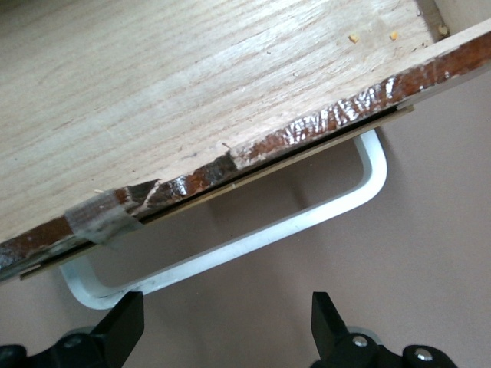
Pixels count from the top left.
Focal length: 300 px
* **Vertical direction from the gripper axis to the white handle located at (86, 287) in wrist view:** Up
* **the white handle located at (86, 287) depth estimate:** 151 mm
* **L/R of the white handle located at (86, 287) w.r.t. gripper:** Left
